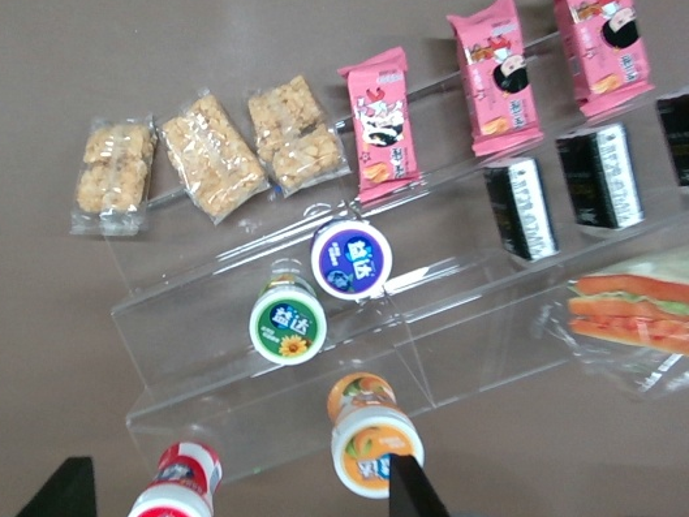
### Quick one: depth of the sandwich at pixel x=632, y=304? Round it. Write numbers in words.
thirteen inches

### what's the side-to-side gap from the fingers to the sandwich at pixel x=632, y=304
Round it. Write numbers in words.
right: nine inches

### how about the sandwich at pixel x=632, y=304, up or down from the tool axis in the gripper cam?
up

